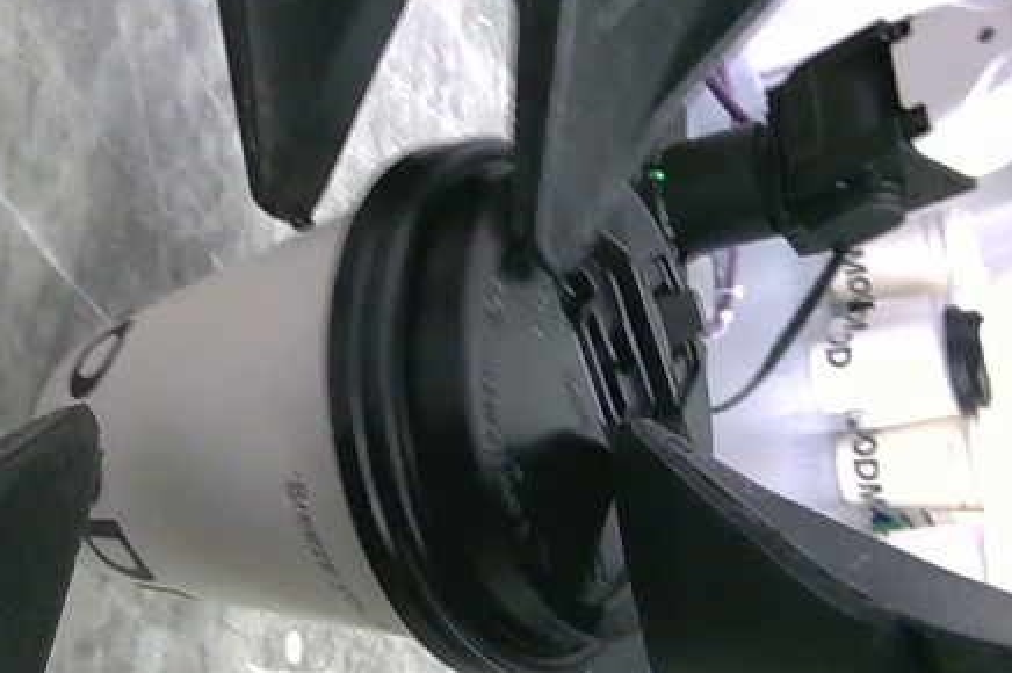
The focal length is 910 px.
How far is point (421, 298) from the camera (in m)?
0.127
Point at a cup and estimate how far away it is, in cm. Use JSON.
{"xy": [356, 432], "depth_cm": 12.1}
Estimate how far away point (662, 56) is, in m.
0.139
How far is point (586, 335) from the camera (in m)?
0.150
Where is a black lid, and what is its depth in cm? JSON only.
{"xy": [486, 374], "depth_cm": 12.6}
